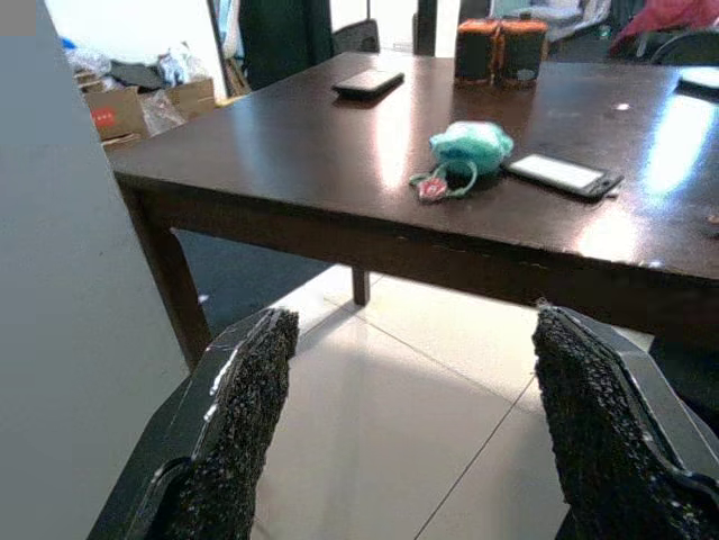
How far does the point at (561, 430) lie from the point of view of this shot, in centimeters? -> 9.3 centimeters
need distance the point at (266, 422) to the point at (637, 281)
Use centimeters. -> 33.4 centimeters
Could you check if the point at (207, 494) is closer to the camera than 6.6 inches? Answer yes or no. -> yes
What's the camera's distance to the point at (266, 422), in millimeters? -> 95 millimeters
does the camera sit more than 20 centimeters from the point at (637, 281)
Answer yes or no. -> yes
